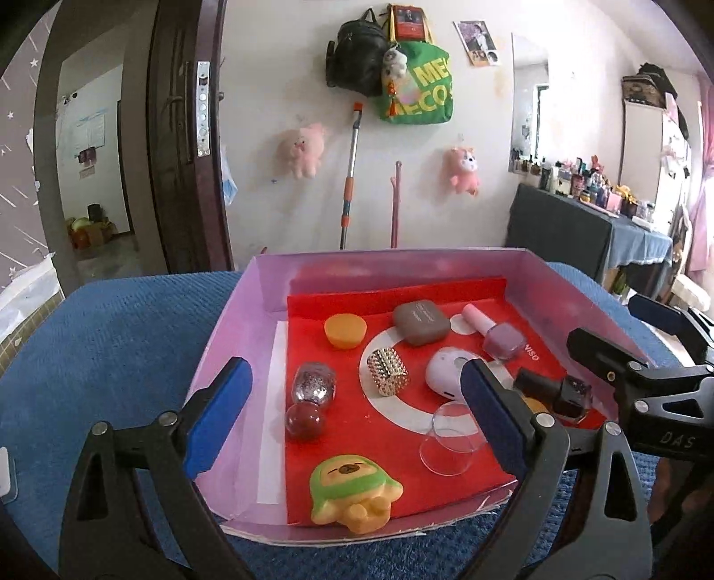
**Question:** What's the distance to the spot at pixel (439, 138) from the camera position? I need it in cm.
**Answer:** 112.9 centimetres

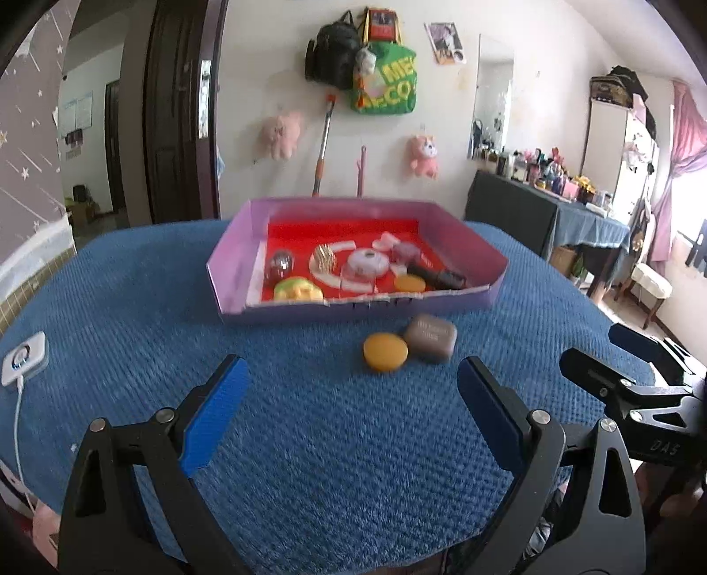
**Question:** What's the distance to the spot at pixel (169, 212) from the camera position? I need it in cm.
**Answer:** 94.6 centimetres

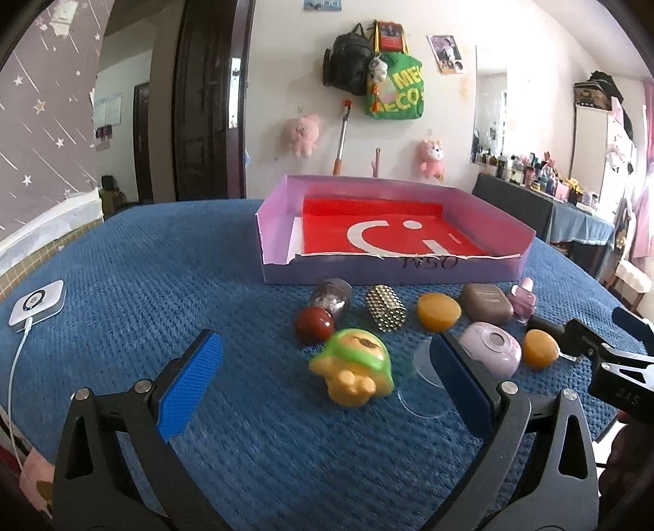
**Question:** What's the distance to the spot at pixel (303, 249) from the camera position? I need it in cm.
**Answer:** 30.3 centimetres

